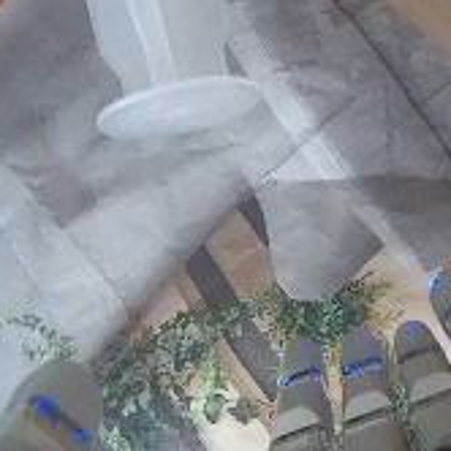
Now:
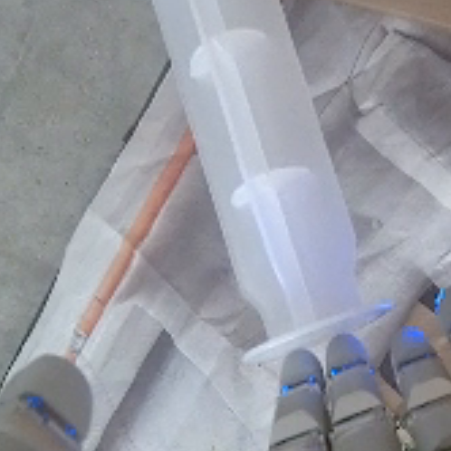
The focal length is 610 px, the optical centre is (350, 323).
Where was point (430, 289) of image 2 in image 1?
[251, 200]
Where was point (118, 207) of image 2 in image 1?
out of view
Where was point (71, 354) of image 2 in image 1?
out of view
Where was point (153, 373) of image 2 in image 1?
out of view
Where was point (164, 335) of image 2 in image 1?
out of view
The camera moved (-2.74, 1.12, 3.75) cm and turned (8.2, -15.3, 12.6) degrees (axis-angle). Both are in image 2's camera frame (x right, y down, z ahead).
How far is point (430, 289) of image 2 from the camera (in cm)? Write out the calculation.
Same point in image 1: (251, 200)
Lens distortion: small, but non-square pixels can throw off triangulation
Depth by eye ~ 60.4 cm
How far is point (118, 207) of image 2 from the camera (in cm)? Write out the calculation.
Same point in image 1: out of view, so can't triangulate
Depth by eye ~ 88.9 cm
